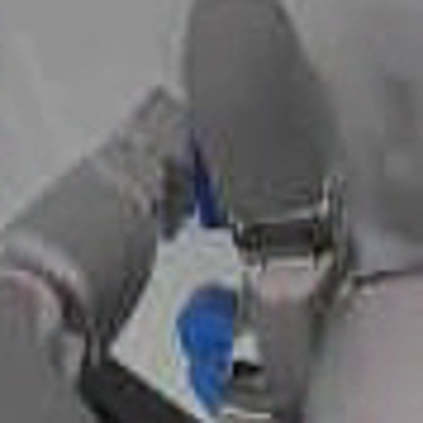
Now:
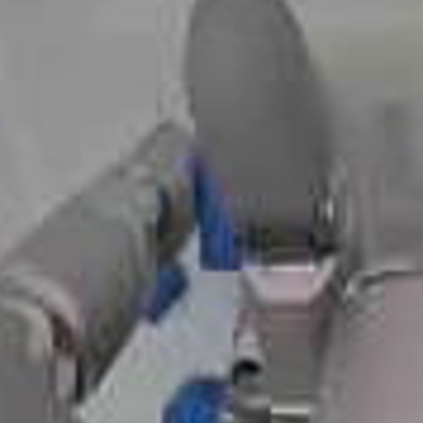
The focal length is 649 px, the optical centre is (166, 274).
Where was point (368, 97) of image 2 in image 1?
[376, 68]
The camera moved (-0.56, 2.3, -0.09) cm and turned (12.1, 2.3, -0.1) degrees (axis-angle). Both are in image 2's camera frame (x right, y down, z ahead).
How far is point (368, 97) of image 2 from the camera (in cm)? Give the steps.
In image 1: (376, 68)
Lens distortion: too large to triangulate
Depth by eye ≈ 13.6 cm
